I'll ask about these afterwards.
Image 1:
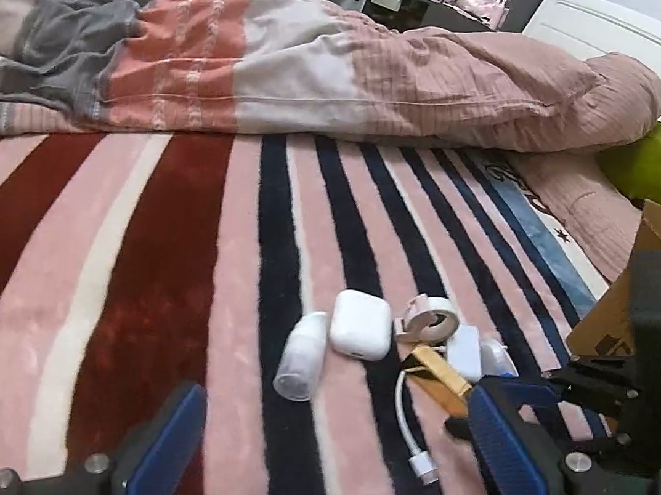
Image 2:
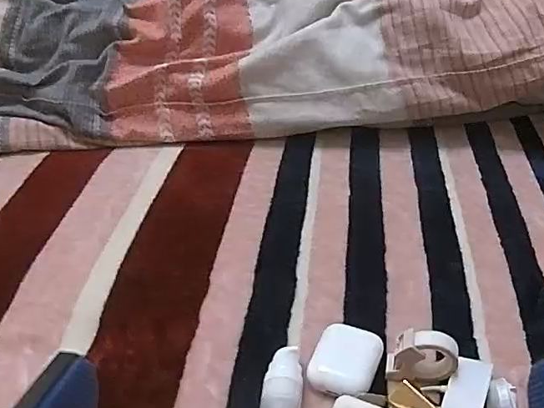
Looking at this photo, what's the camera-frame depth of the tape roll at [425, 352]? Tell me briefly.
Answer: I'd estimate 31.6 centimeters.
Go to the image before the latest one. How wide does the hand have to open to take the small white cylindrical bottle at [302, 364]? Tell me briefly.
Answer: I'd say 2.5 centimeters.
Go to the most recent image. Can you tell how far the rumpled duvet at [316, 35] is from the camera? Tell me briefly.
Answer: 53.3 centimeters, roughly.
